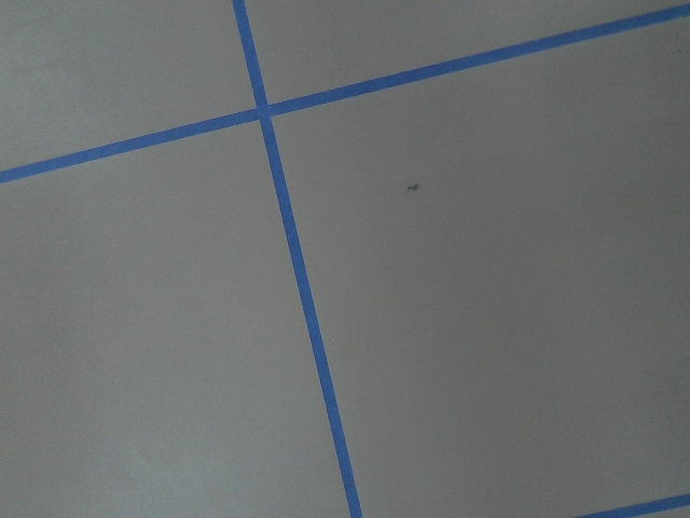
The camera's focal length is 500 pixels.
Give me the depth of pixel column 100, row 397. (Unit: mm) 436 mm
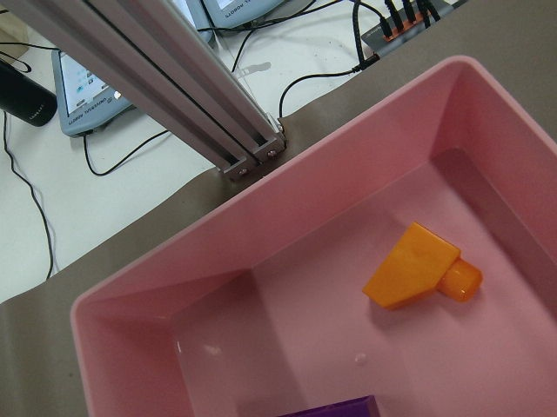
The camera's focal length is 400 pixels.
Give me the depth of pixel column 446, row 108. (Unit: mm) 275 mm
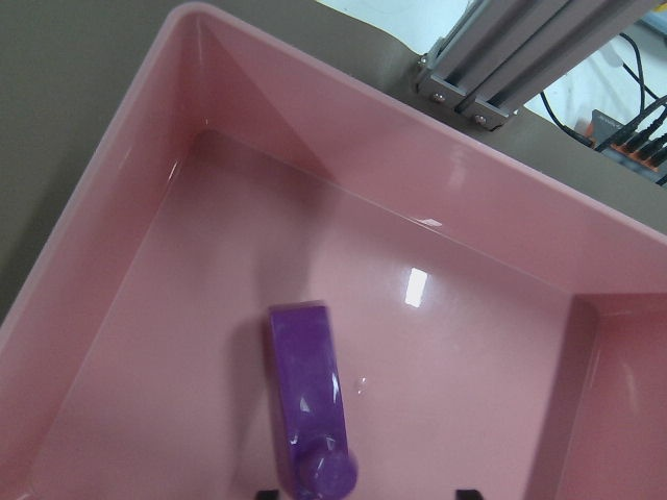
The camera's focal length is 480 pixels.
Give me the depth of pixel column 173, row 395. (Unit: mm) 267 mm
